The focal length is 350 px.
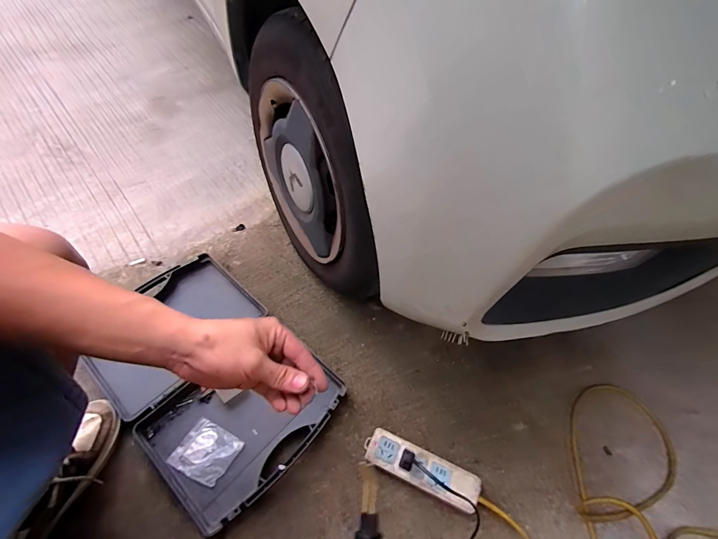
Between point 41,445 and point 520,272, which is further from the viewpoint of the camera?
point 41,445

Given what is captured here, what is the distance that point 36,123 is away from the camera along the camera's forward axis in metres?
1.049

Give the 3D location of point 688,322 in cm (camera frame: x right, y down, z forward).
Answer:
(78.9, 12.8, 83.2)

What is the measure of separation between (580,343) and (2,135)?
161.3cm

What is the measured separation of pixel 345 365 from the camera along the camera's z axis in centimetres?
69.4

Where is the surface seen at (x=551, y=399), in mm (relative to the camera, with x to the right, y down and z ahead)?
(382, 257, 686)

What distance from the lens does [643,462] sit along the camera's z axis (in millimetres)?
619

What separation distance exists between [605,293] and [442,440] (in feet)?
1.207

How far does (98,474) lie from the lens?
535 millimetres

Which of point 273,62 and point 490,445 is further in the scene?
point 490,445

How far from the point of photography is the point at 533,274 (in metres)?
0.376

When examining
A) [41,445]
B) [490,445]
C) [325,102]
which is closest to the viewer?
[41,445]

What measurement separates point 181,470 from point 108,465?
0.114m

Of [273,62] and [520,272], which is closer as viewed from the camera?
[520,272]

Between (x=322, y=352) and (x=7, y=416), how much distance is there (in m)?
0.458

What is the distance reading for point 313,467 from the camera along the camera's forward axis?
580 millimetres

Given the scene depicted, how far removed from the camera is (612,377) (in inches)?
28.23

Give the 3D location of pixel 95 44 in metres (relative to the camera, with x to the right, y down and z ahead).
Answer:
(-1.037, -0.887, 1.367)

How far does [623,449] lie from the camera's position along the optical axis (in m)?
0.630

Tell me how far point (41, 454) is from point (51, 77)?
4.675 ft

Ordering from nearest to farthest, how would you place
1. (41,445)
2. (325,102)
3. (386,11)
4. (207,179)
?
(386,11) < (41,445) < (325,102) < (207,179)

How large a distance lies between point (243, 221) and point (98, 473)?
1.984 ft

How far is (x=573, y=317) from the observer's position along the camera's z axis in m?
0.461
